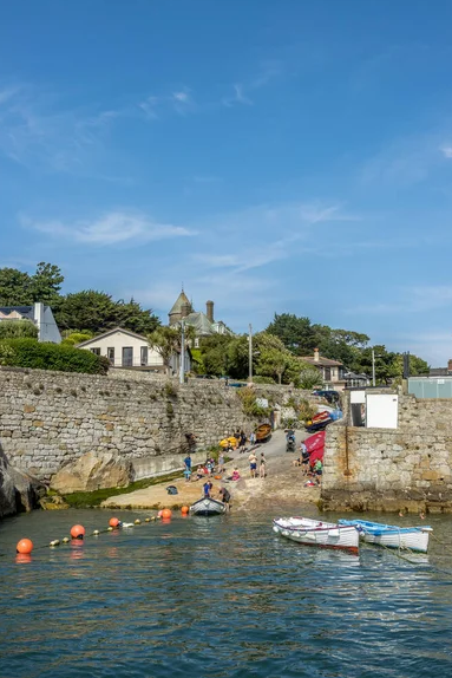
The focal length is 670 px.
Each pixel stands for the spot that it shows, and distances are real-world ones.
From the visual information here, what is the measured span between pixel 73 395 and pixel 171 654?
84.7 ft

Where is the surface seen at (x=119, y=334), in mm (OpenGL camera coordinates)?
(-10822, 403, -67988)

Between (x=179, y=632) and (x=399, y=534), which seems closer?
(x=179, y=632)

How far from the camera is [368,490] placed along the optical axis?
103 feet

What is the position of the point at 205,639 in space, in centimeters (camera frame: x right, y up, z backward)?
(-41, -610, -1351)

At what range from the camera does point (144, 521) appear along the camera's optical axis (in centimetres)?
2883

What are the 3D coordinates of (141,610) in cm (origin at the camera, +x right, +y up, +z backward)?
(-200, -636, -1564)

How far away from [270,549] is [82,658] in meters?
10.9

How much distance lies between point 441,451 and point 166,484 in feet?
47.0

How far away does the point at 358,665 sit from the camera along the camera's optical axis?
12147 mm

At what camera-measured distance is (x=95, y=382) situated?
38.4m

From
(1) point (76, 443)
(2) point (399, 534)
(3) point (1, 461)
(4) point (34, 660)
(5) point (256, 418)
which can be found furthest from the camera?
(5) point (256, 418)

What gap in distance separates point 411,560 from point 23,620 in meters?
12.1

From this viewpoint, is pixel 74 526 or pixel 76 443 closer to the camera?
pixel 74 526

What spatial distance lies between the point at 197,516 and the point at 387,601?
14793 mm

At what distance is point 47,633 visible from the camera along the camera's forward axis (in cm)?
1384

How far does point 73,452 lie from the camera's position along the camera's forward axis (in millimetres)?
36639

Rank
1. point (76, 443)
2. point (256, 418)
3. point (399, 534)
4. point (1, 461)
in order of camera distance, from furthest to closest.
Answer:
1. point (256, 418)
2. point (76, 443)
3. point (1, 461)
4. point (399, 534)

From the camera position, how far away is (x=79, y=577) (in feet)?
61.9

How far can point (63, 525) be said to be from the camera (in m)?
27.6

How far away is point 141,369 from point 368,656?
53.2 metres

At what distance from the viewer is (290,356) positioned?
244ft

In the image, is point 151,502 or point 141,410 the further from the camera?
point 141,410
